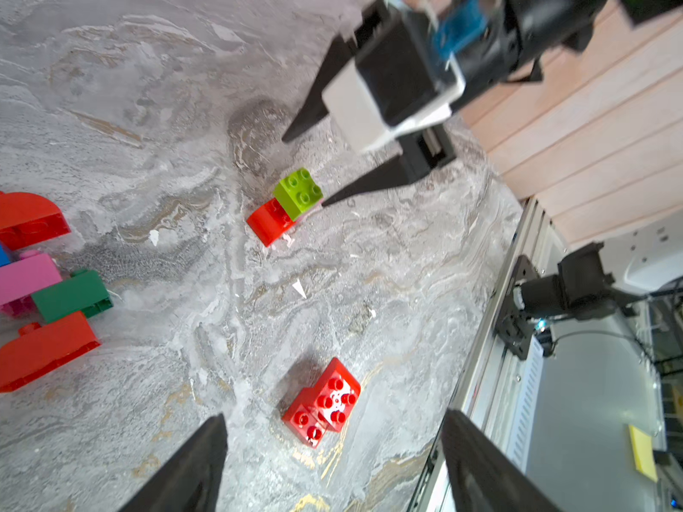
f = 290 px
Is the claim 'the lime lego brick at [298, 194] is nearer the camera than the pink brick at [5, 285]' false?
yes
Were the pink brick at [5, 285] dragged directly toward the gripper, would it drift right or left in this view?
right
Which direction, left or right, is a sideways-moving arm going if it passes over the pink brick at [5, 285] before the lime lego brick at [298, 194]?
right
